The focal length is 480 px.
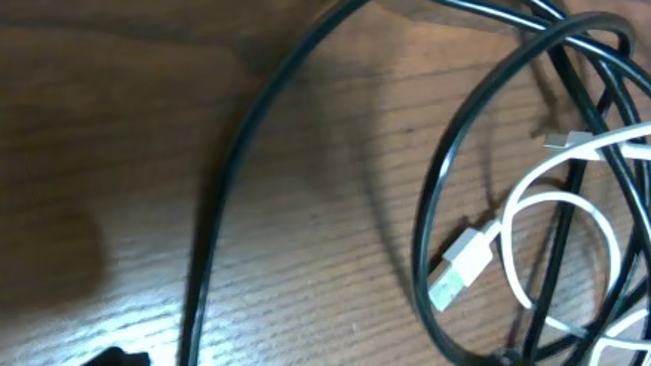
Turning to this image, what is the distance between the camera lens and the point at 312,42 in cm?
12.2

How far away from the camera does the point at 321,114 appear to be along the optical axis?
13.0cm

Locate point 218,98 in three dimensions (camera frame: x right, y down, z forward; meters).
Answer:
(-0.026, -0.020, 0.117)

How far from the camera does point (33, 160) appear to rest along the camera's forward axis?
10.0 cm

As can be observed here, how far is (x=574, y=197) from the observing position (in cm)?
17.3

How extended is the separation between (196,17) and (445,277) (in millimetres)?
105

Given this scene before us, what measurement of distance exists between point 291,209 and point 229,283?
25mm

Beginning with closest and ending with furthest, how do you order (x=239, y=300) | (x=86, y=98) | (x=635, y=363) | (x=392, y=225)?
(x=86, y=98)
(x=239, y=300)
(x=392, y=225)
(x=635, y=363)

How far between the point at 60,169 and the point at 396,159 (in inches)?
3.49

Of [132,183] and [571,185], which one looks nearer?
[132,183]

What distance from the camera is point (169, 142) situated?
113 mm

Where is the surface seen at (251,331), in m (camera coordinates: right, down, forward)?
(-0.020, 0.040, 0.128)

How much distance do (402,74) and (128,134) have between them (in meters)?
0.077

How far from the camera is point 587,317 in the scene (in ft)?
0.651

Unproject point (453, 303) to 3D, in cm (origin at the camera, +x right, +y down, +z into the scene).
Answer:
(4.3, 4.1, 16.2)

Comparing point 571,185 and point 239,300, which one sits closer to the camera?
point 239,300

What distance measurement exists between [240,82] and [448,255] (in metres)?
0.085

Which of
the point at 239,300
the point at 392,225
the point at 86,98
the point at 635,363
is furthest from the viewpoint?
the point at 635,363

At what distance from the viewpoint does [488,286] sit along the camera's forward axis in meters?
0.169

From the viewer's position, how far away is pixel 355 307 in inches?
5.64

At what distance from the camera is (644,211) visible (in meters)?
0.152

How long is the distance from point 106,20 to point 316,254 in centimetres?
7.8

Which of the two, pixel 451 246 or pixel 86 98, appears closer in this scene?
pixel 86 98
